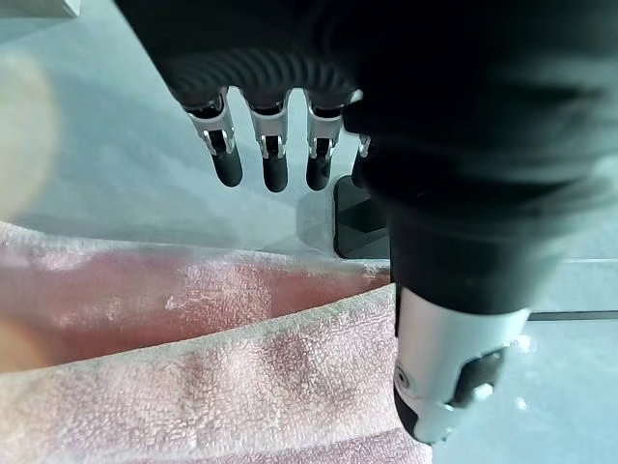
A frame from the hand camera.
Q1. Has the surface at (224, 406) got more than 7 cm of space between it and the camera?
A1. yes

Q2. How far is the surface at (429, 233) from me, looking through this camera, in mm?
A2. 60 mm

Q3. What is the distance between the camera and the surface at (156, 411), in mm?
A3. 138 mm

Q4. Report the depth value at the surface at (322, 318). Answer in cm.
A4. 16.2 cm

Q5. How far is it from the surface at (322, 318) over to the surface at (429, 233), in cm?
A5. 11.1 cm

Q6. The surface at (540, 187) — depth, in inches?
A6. 2.0 in

